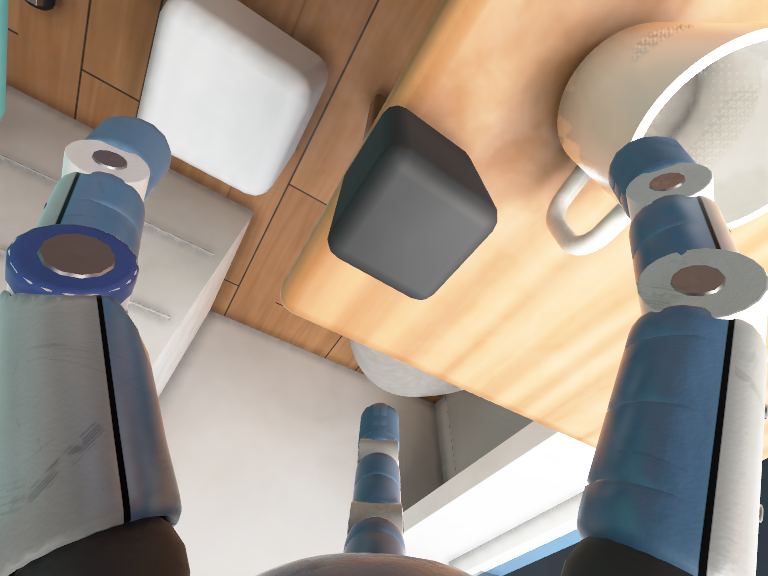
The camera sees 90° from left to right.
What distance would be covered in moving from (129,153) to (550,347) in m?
0.346

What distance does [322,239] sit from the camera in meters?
0.293

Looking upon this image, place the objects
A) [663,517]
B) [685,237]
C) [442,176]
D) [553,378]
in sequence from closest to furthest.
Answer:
[663,517], [685,237], [442,176], [553,378]

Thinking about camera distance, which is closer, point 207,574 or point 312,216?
point 207,574

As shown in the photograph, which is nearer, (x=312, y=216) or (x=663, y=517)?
(x=663, y=517)

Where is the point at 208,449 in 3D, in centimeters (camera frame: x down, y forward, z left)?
(42.0, 100.3, 45.6)

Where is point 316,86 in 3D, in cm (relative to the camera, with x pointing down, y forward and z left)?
(-37.6, 71.9, 12.6)

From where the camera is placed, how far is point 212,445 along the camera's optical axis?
3.329 feet

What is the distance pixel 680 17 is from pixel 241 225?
97.8cm

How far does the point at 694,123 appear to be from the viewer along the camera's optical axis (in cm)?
22.2

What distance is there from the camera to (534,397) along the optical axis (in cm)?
39.4

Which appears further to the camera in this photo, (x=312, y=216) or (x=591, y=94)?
(x=312, y=216)

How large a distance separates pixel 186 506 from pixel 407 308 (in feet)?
2.899

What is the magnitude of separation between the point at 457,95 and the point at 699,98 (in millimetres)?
136

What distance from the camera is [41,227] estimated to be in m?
0.066

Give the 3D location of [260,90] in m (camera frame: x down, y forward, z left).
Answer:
(-0.331, 0.646, 0.207)

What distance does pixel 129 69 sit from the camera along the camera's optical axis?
89.4cm

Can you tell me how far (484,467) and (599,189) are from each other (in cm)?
71.9

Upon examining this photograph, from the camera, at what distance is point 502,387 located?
1.265 feet

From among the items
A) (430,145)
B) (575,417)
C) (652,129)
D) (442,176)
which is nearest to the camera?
(442,176)

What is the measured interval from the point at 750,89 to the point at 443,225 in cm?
16.5

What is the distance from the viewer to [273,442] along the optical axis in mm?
1111

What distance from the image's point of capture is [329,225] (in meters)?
0.287
